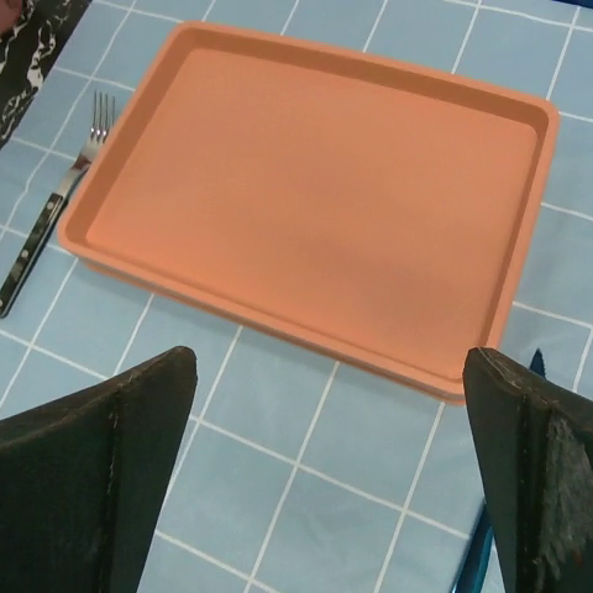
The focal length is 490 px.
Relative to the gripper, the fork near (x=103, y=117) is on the left.
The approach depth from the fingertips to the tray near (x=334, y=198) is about two hundred twenty-three millimetres.
